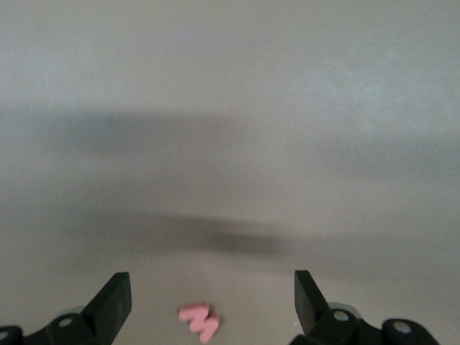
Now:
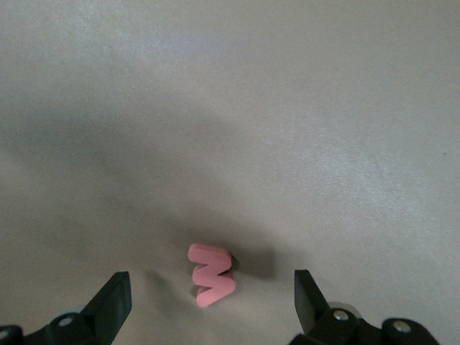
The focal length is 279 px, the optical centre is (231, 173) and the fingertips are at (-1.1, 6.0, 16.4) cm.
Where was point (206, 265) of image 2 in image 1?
[195, 318]
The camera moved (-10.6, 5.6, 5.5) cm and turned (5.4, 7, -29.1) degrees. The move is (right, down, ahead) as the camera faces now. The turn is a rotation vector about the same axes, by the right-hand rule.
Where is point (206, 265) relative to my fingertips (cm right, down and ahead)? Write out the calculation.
Same point in image 1: (195, 318)
Lens distortion: small
With the camera's turn undone = (195, 318) rotated by (-5.4, -7, 29.1) degrees = (78, 310)
Parallax in x = 78 - 206 = -128 px
Pixels from centre = 78 - 231 = -153 px
Depth = (focal length · move right - pixels from centre · move ahead) / parallax = (279 · (-10.6) - (-153) · 5.5) / (-128) = (-2957.4 - (-841.5)) / (-128) = -2115.9 / (-128) = 16.5 cm
Right of the camera = (x - centre x) · depth / focal length = (206 - 231) · 16.5 / 279 = -1.5 cm
Down from the camera = (y - centre y) · depth / focal length = (265 - 173) · 16.5 / 279 = 5.4 cm
From the fingertips = (right, down, depth) - fingertips = (-1.5, 5.4, 16.5) - (-1.1, 6.0, 16.4) = (-0.4, -0.6, 0.1) cm
Between the fingers? yes
